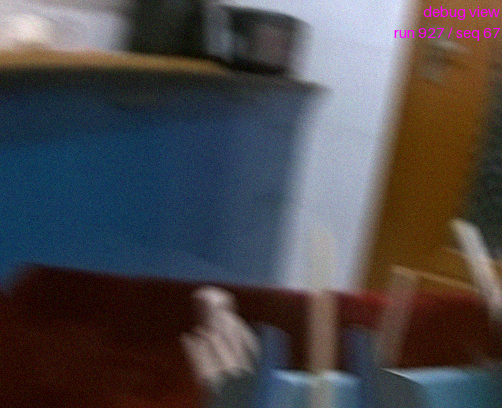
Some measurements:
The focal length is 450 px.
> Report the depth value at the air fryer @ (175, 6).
104.9 centimeters
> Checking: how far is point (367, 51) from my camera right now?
140.5 centimeters
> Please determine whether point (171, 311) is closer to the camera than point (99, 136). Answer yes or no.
yes
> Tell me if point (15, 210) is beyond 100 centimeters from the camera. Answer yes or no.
no
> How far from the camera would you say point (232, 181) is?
117.8 centimeters
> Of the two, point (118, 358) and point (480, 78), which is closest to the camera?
point (118, 358)
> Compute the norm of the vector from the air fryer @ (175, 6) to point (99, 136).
51.3 centimeters
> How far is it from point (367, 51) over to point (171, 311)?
127.3 centimeters
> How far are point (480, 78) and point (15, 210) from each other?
132.4 centimeters
